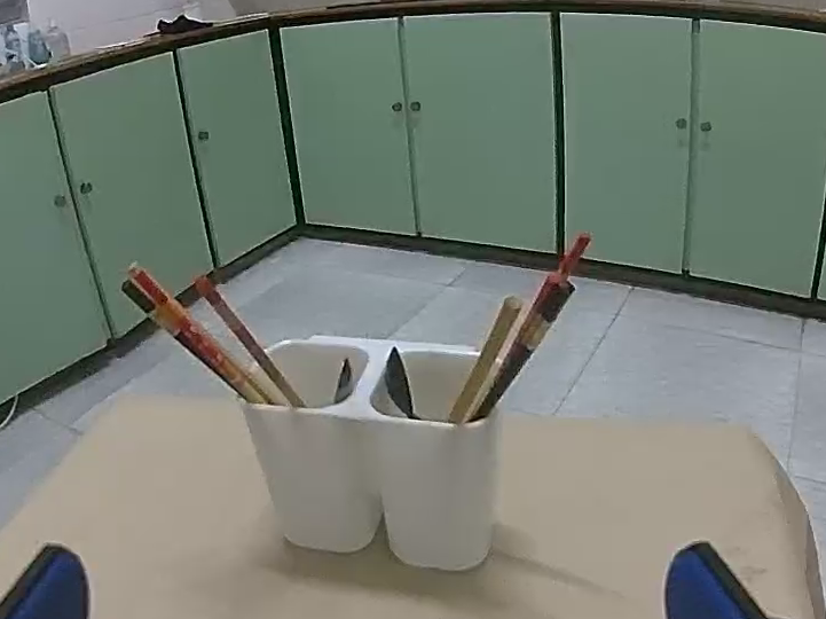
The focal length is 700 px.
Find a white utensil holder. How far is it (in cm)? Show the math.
Pixel: (345, 464)
Opposite edges: (254, 441), (496, 462)
Size in the image = √((496 − 254)² + (462 − 441)²) = 243 px
Physical size ≈ 14.0 cm
Depth = focal length × physical size ÷ size in the image = 700 × 14.0 ÷ 243 = 40.3 cm
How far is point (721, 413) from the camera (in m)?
1.325
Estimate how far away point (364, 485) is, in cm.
41.7
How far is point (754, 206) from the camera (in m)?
1.553
